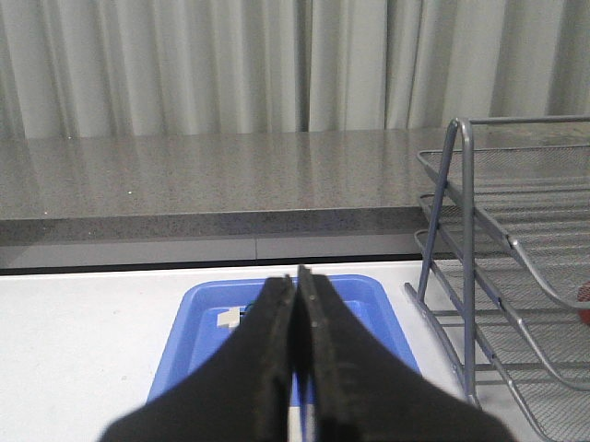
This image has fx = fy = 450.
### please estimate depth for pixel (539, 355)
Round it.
33 centimeters

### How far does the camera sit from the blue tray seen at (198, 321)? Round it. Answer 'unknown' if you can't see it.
58 centimeters

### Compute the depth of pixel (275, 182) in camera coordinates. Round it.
83 centimeters

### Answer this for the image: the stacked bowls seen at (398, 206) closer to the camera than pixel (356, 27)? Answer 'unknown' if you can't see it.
unknown

